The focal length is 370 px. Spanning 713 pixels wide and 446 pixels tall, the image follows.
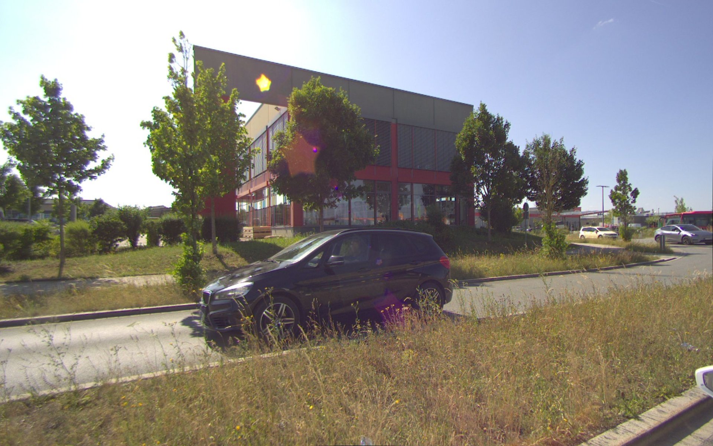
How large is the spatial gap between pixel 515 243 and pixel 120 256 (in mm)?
22832

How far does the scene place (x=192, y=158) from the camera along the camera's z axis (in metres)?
9.01

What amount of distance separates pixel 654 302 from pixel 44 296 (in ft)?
39.2

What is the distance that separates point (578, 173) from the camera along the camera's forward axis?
28.0 meters

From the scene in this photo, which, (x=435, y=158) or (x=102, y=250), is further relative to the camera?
(x=435, y=158)

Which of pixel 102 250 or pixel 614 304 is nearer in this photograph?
pixel 614 304

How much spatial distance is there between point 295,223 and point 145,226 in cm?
913

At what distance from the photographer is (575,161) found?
27.8m

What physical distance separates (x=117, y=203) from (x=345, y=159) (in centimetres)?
1171

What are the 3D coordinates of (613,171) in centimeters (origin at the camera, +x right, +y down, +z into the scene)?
(2173, -447, 3129)

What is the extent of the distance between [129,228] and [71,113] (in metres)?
6.87

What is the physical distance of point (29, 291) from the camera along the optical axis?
330 inches

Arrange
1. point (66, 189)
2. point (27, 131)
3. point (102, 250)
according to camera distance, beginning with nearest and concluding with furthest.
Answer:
point (27, 131) → point (66, 189) → point (102, 250)

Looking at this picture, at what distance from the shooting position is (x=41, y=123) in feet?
41.3

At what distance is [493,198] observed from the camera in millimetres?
25366

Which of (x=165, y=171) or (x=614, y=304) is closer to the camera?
(x=614, y=304)

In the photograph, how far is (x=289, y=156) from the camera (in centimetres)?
1630

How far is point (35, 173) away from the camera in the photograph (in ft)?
41.7

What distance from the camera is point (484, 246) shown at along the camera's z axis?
23190 mm

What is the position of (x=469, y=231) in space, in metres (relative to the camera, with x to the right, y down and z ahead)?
(8.62, 0.45, 28.54)

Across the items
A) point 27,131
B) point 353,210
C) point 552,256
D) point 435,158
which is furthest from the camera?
point 435,158

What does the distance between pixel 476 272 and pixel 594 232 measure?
3278cm

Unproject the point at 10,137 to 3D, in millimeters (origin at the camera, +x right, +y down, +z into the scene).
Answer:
(-11458, -2796, 12029)
